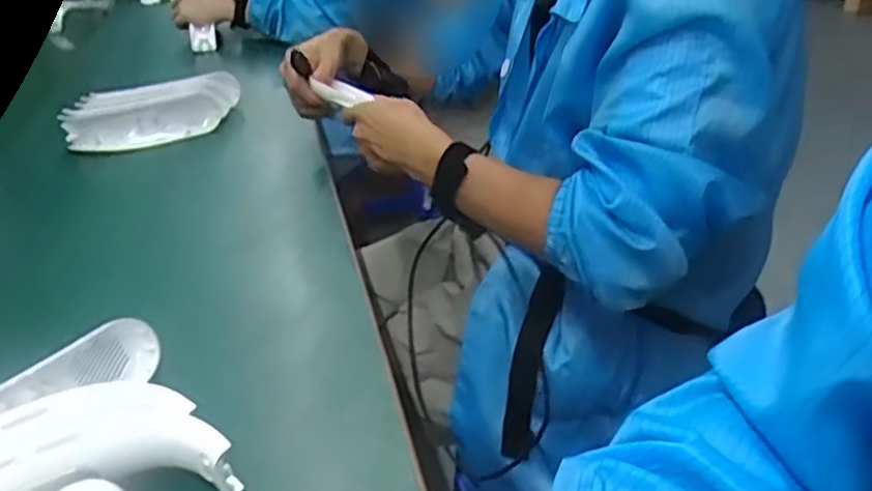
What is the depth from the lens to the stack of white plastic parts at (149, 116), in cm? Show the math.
Edge pixels: (60, 126), (240, 95)
Physical size across the line of sight ≈ 24.4 cm
Size in pixels = √((240 - 60)² + (126 - 95)²) = 183 px
Focal length ≈ 700 px
Depth = focal length · physical size / size in pixels = 700 · 24.4 / 183 = 93.3 cm
